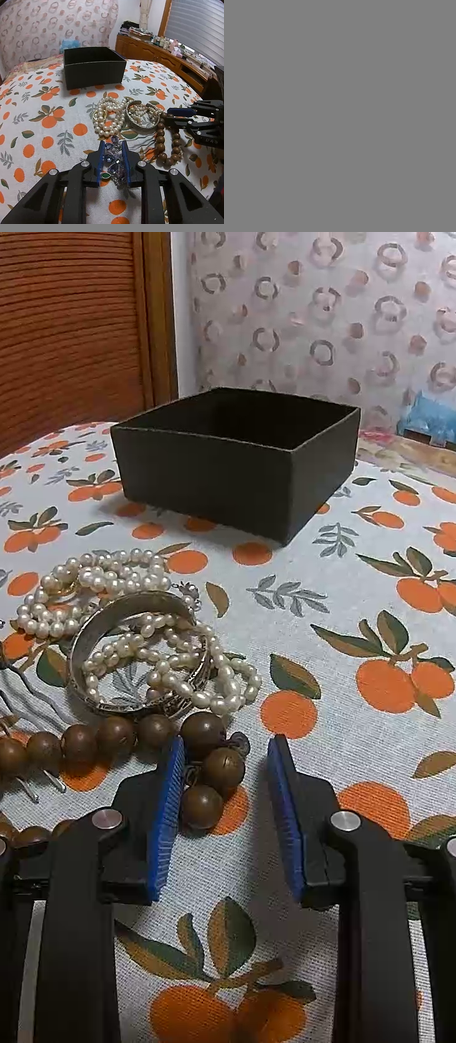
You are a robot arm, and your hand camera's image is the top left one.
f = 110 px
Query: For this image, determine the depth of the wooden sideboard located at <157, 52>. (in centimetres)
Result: 124.9 centimetres
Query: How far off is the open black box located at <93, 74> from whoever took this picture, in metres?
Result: 0.200 metres
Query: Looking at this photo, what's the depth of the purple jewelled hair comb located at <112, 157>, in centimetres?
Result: 11.3 centimetres
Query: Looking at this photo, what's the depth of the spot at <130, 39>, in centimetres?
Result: 161.1 centimetres
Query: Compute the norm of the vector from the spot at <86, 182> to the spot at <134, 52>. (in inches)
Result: 77.2 inches
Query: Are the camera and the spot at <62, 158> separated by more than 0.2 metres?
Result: no
